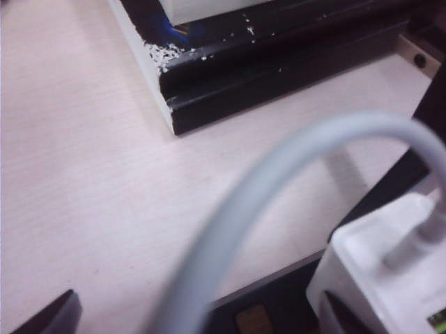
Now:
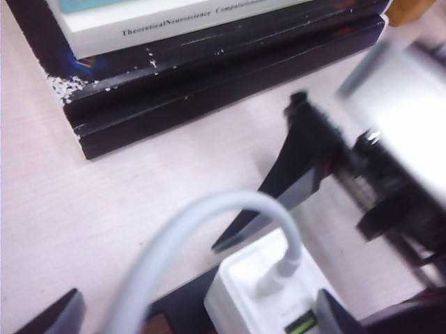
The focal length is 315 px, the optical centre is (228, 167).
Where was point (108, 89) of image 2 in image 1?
[204, 58]
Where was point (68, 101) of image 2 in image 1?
[165, 70]
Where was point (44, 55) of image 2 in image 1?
[140, 21]
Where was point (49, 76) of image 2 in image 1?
[145, 43]
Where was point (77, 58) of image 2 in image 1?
[173, 25]
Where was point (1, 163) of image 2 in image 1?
[93, 135]
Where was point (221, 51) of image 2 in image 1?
[324, 16]
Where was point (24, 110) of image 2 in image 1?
[114, 83]
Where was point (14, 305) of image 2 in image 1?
[105, 279]
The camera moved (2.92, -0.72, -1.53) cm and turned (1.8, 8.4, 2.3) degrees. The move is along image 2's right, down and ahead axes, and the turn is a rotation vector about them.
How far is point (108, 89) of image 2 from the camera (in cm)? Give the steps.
Same point in image 1: (204, 58)
Lens distortion: small
With the camera's turn undone = (204, 58) rotated by (-1.8, -8.4, -2.3) degrees = (153, 69)
Parallax in x = 153 − 108 = 45 px
Pixels from centre = 153 − 228 = -75 px
Depth = (focal length × move right − pixels from centre × move ahead) ÷ parallax = (315 × 2.92 − (-75) × (-1.53)) ÷ 45 = (919.8 − 114.75) ÷ 45 = 805.05 ÷ 45 = 17.9 cm
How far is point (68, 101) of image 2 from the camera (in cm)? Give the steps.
Same point in image 1: (165, 70)
Lens distortion: small
With the camera's turn undone = (165, 70) rotated by (-1.8, -8.4, -2.3) degrees = (112, 81)
Parallax in x = 112 − 68 = 44 px
Pixels from centre = 112 − 228 = -116 px
Depth = (focal length × move right − pixels from centre × move ahead) ÷ parallax = (315 × 2.92 − (-116) × (-1.53)) ÷ 44 = (919.8 − 177.48) ÷ 44 = 742.32 ÷ 44 = 16.9 cm
